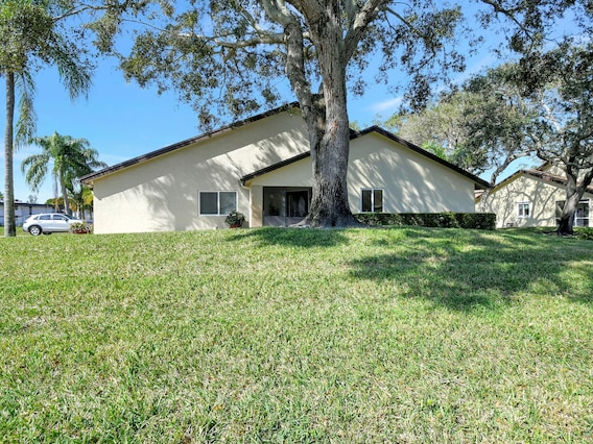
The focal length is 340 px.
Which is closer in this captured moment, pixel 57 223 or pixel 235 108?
pixel 235 108

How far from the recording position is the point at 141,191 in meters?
15.7

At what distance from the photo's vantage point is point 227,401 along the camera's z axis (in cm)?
257

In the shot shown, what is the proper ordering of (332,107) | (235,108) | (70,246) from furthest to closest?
(235,108) → (332,107) → (70,246)

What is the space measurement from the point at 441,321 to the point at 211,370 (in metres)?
2.61

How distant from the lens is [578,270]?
605 cm

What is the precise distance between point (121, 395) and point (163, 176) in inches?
575

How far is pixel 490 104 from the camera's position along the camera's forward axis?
21.0 metres

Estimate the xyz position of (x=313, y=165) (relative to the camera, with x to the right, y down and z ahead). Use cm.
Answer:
(54, -177, 1056)

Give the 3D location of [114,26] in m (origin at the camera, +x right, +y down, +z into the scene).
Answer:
(-6.31, -6.77, 11.67)

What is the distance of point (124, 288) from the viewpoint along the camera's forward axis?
499 centimetres

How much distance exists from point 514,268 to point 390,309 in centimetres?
321

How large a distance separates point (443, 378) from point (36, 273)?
646cm

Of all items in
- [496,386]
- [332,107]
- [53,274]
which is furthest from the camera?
[332,107]

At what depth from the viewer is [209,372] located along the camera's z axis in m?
2.95

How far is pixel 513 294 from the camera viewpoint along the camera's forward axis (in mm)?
4875

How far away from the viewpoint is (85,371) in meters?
2.94

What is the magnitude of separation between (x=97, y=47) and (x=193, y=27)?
3.46 metres

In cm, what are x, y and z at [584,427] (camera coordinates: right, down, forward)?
(197, 141, 233)

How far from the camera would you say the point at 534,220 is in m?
28.1

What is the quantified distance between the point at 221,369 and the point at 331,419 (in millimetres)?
1093

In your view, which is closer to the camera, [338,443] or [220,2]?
[338,443]

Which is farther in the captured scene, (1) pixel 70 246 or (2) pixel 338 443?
(1) pixel 70 246
